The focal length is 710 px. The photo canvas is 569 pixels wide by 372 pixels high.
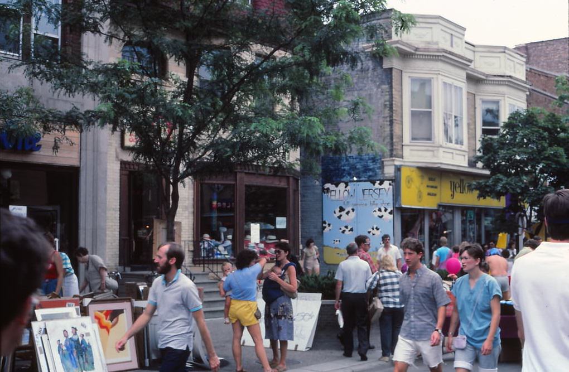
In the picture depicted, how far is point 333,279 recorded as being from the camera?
14070 mm

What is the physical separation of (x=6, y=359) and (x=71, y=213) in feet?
27.9

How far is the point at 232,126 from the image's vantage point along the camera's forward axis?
41.6ft

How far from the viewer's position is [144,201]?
1936cm

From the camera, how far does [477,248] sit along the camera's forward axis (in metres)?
7.14

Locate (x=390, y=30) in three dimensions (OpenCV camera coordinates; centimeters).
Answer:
(381, -562, 2570)

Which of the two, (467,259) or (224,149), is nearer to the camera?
(467,259)

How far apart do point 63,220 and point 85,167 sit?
141 centimetres

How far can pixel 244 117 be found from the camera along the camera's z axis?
12.6 metres

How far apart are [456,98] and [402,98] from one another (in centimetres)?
285

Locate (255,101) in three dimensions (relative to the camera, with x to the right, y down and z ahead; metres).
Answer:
(-0.53, -1.56, 13.23)

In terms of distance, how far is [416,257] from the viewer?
7.65 meters

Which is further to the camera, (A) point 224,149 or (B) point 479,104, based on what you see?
(B) point 479,104

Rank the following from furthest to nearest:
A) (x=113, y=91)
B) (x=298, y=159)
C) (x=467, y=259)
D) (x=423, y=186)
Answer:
(x=423, y=186) > (x=298, y=159) > (x=113, y=91) > (x=467, y=259)

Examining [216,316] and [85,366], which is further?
[216,316]

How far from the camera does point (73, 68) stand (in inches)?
483

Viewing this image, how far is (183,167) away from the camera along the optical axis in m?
16.5

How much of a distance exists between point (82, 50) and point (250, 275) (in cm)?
964

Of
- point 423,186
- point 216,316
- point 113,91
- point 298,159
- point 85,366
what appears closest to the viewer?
point 85,366

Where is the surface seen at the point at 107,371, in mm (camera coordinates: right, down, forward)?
(-2434, 2545, 9789)

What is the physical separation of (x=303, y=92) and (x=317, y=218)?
14.8m

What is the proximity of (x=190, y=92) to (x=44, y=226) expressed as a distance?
664cm

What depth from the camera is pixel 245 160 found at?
1216cm
